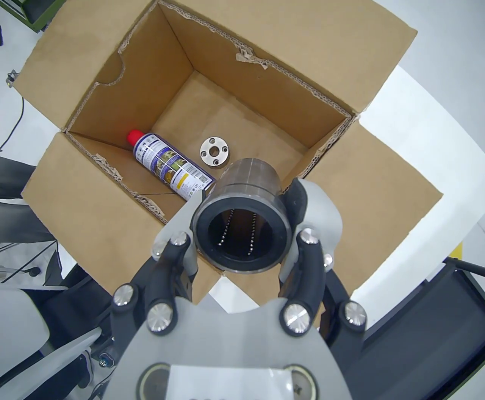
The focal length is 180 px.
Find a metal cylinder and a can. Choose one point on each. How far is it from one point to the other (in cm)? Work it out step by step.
Metal cylinder: pixel (241, 229), depth ≈ 11.9 cm
Can: pixel (152, 152), depth ≈ 32.2 cm
Gap across the image ≈ 18.1 cm
Depth gap = 32.2 − 11.9 = 20.3 cm
Distance = √(gap across the image² + depth gap²) = √(18.1² + 20.3²) = 27.2 cm
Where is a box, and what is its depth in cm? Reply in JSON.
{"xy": [280, 79], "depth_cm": 21.9}
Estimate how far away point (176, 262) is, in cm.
8.1
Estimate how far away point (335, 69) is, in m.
0.188
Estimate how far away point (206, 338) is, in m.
0.053
